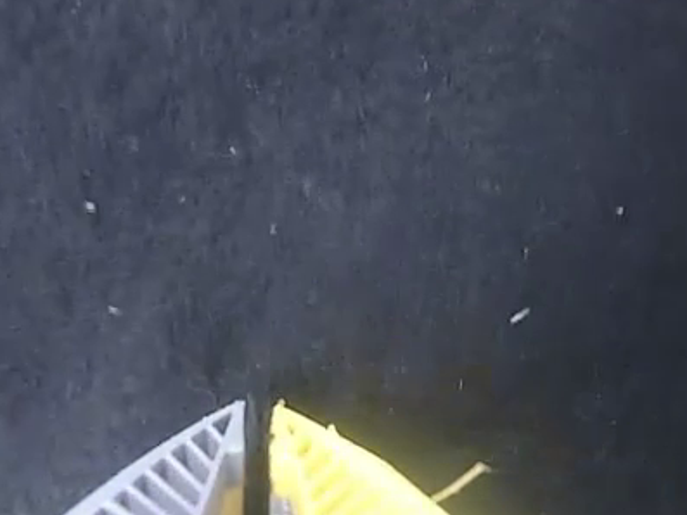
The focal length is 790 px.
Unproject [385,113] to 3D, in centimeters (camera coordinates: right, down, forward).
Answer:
(0.7, -2.6, 14.3)

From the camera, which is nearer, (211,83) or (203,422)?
(203,422)

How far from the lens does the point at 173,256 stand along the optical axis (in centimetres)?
13.8

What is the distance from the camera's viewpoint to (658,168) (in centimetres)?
14.5

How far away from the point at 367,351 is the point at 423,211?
27 mm

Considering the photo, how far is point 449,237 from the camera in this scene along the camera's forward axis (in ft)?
0.461

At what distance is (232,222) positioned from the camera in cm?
13.9

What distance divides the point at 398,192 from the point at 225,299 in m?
0.036

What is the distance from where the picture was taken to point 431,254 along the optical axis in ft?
0.460

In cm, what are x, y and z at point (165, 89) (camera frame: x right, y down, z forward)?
(-3.2, -3.0, 14.1)

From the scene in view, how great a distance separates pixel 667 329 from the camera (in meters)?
0.141

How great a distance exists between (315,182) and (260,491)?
0.054m

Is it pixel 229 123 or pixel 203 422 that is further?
pixel 229 123

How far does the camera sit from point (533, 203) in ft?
0.468

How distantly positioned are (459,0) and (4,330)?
3.92 inches

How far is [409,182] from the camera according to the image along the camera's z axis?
14.1 cm

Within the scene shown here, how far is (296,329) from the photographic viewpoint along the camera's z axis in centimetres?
13.7

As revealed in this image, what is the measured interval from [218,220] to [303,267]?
17mm

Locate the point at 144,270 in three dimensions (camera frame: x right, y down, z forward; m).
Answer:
(-0.035, 0.002, 0.137)
